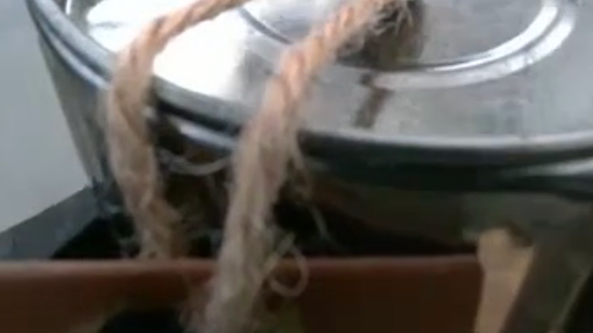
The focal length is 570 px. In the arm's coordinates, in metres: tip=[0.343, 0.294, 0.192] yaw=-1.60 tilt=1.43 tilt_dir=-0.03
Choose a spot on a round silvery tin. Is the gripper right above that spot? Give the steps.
Round silvery tin: pixel (449, 32)
Spot straight below the gripper: (364, 190)
Offset right in the picture: about 0.014 m
Offset up in the picture: about 0.007 m
Picture right, in the arm's axes = (cos(yaw), sin(yaw)) = (cos(-1.60), sin(-1.60)) = (-0.029, -1.000)
Picture up, in the arm's axes = (-sin(yaw), cos(yaw)) = (1.000, -0.029)
Move = offset right * picture right + offset up * picture up = 0.014 * (-0.029, -1.000) + 0.007 * (1.000, -0.029) = (0.007, -0.014) m
New position = tip + move = (0.343, 0.294) + (0.007, -0.014) = (0.350, 0.280) m
Length of the move = sqrt(0.007^2 + (-0.014)^2) = 0.016 m
Lined up (within 0.02 m)? 0.016 < 0.02, so yes
